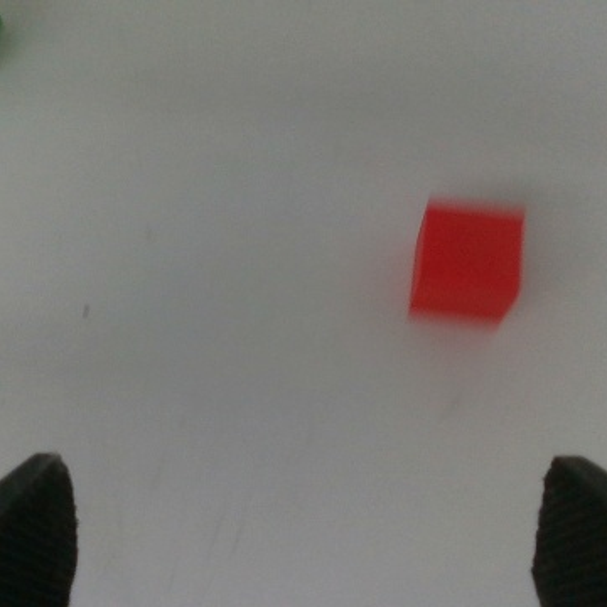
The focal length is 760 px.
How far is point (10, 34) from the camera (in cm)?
52.2
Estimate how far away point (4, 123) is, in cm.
49.0
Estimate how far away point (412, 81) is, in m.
0.480
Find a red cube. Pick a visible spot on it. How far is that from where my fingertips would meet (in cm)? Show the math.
Where the fingertips would meet: pixel (304, 512), depth: about 11.9 cm
Red cube: pixel (467, 262), depth: about 37.8 cm
Ahead = object depth - fingertip depth = 37.8 - 11.9 = 25.9 cm
Right of the fingertips: about 9.7 cm
Down from the fingertips: about -5.4 cm
Distance = sqrt(ahead^2 + right^2 + down^2) = sqrt(25.9^2 + 9.7^2 + (-5.4)^2) = 28.2 cm
